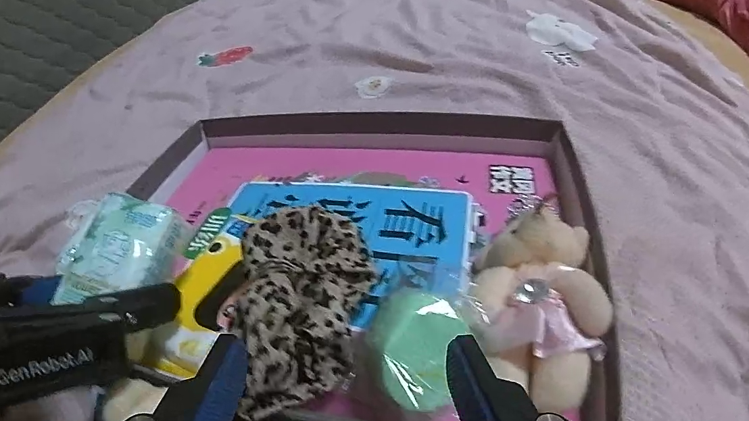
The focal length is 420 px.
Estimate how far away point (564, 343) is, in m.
0.144
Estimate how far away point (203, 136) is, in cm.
35.4
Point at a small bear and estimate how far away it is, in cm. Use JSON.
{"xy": [543, 305], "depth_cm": 15.8}
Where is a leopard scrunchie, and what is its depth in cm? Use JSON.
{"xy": [299, 305], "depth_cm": 15.5}
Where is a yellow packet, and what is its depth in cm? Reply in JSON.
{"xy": [208, 285], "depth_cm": 21.7}
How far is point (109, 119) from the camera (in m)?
0.427
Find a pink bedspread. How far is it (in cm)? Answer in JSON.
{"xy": [695, 190], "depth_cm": 23.0}
